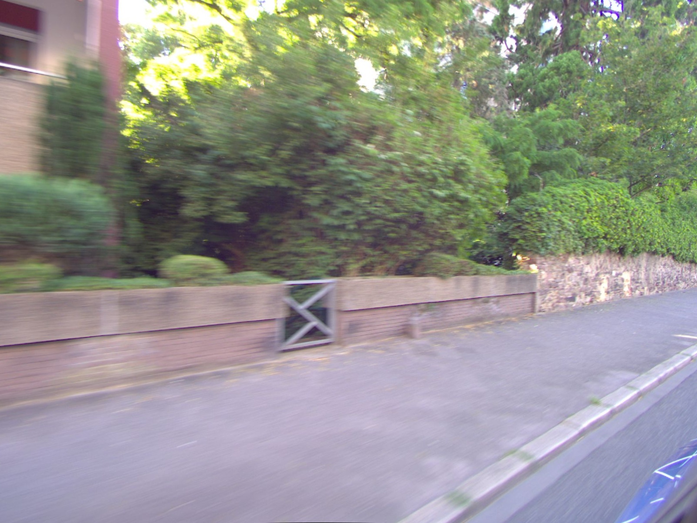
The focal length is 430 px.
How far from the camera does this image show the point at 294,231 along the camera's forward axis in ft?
23.5

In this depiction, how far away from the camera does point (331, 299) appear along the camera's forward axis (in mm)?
6099

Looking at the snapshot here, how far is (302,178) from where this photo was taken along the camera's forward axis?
6.37 metres

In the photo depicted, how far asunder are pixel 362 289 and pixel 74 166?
3.80 metres

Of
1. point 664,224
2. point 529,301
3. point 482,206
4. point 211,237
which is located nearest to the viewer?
point 211,237

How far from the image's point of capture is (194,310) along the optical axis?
446 cm

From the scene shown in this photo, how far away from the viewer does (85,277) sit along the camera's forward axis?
4529mm

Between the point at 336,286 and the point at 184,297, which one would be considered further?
the point at 336,286

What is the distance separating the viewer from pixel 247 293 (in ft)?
15.9

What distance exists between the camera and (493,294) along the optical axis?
878 cm

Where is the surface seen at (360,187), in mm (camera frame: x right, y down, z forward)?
(161, -988, 5989)

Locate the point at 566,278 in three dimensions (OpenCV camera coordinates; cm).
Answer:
(543, 41, 1119)

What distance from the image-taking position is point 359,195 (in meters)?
6.06

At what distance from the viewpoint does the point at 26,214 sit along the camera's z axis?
342 cm

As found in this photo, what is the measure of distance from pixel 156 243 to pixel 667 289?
1958 centimetres

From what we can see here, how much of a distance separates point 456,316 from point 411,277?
1538 mm

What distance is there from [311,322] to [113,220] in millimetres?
3345

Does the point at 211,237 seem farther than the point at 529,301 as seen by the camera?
No

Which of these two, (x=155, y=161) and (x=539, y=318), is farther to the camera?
(x=539, y=318)

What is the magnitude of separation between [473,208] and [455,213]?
0.31 metres

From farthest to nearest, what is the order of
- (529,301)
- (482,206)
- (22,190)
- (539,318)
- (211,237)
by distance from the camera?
(529,301), (539,318), (482,206), (211,237), (22,190)

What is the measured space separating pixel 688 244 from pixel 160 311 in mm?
21651

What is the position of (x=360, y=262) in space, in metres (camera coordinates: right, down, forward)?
(0.19, 0.02, 7.27)
